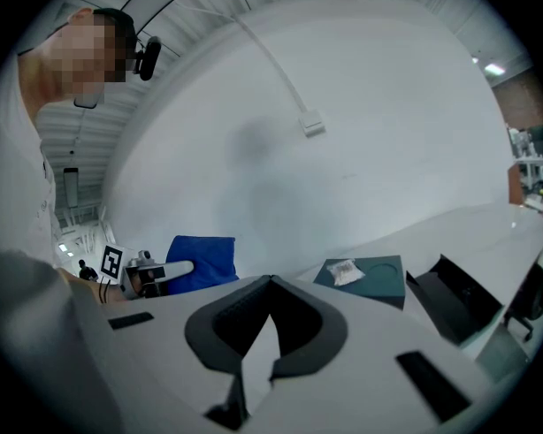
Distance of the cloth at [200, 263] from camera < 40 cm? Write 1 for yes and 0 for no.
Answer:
1
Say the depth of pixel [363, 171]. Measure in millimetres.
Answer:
It's roughly 476 mm from the lens.
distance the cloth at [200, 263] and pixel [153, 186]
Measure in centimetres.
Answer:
Around 101.9 cm, point to point.
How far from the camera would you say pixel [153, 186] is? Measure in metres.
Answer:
0.805 m, roughly.
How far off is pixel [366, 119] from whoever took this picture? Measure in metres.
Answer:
It's about 0.418 m away.
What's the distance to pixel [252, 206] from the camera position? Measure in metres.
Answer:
Looks like 0.630 m.
